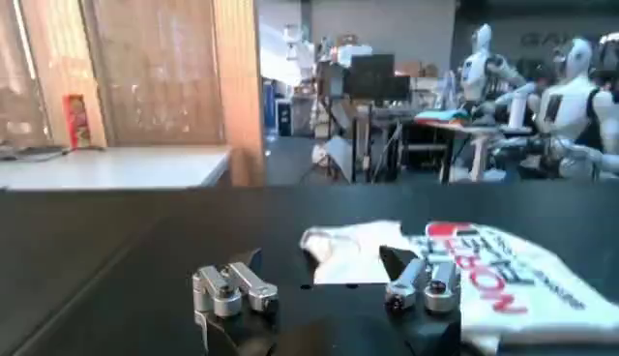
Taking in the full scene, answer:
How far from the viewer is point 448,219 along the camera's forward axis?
21.95 inches

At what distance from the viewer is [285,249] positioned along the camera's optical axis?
0.47 m

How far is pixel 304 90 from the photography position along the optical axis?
6.00 m

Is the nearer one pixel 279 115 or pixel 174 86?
pixel 174 86

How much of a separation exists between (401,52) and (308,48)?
1740 millimetres

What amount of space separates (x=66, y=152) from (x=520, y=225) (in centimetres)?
149.9

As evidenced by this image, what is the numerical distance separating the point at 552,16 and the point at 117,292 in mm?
7152

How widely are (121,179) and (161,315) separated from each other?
2.116 ft

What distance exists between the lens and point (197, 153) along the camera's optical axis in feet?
3.86

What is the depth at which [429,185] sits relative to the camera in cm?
73.3

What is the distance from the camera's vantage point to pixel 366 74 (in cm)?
246.0

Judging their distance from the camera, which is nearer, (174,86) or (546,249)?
(546,249)

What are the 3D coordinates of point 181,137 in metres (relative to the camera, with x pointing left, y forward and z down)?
(0.603, 1.524, -0.193)

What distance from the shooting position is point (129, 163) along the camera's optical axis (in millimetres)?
1041

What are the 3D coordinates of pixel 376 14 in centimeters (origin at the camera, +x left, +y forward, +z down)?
(-125.4, 574.1, -295.0)

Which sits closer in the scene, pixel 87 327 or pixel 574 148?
pixel 87 327

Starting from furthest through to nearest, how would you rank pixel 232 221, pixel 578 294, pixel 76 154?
1. pixel 76 154
2. pixel 232 221
3. pixel 578 294

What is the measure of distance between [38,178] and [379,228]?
973mm

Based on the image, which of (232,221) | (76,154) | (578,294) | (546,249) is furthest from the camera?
(76,154)

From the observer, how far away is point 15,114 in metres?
1.53

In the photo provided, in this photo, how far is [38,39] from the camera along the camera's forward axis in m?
1.47

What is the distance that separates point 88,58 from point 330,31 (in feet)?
17.00

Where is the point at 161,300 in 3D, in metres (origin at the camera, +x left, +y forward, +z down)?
(0.170, 0.369, 0.142)
